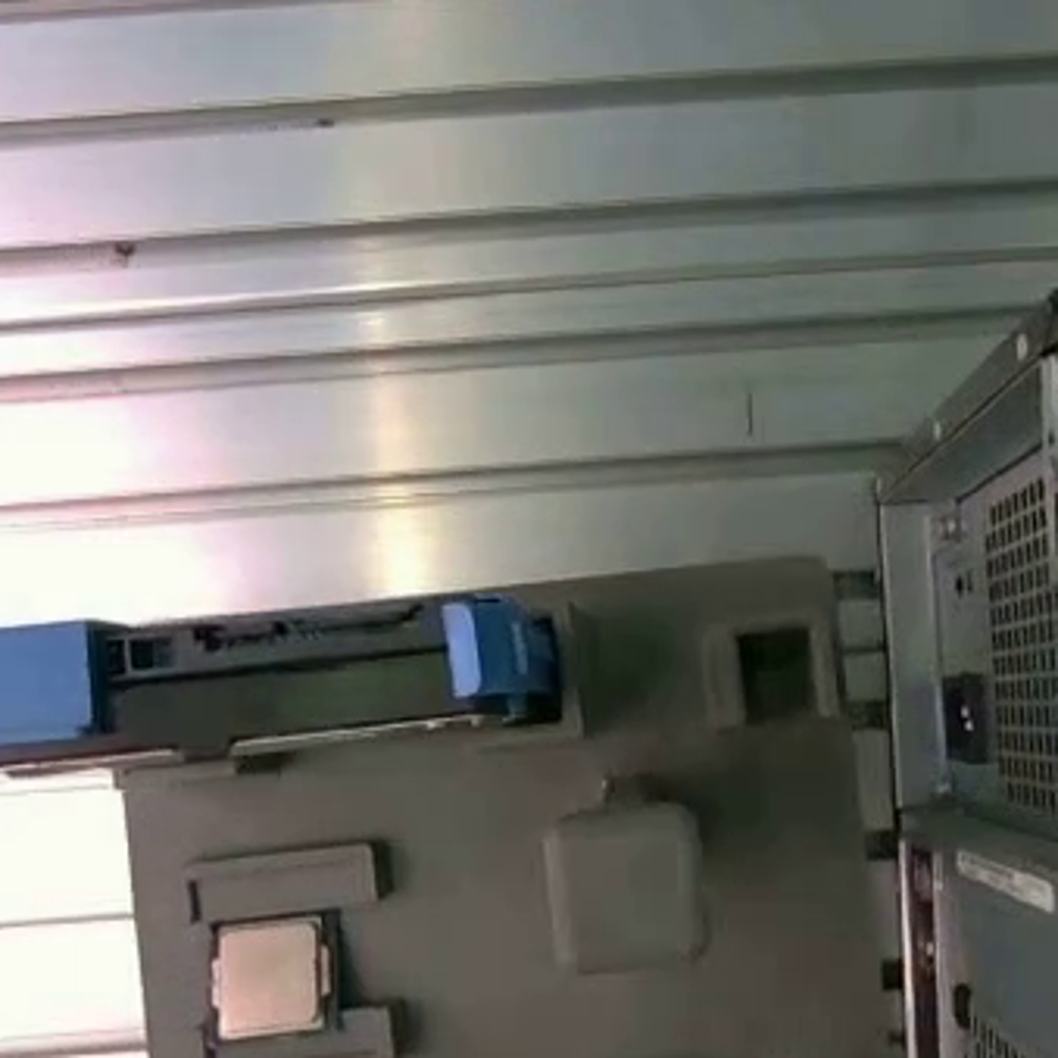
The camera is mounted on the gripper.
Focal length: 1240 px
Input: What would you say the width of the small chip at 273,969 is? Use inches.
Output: 1.3
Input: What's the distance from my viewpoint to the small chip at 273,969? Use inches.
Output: 14.0
